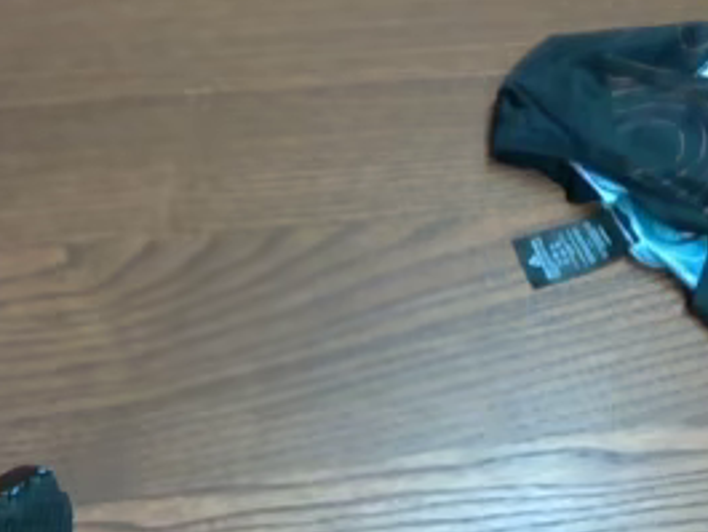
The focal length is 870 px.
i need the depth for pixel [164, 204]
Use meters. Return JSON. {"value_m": 0.442}
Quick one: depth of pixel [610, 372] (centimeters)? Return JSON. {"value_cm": 39.4}
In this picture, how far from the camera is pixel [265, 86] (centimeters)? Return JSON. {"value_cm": 48.0}
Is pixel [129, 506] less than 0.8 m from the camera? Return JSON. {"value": true}
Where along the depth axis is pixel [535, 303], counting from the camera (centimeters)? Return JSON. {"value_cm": 41.3}
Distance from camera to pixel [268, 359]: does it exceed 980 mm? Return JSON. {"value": false}
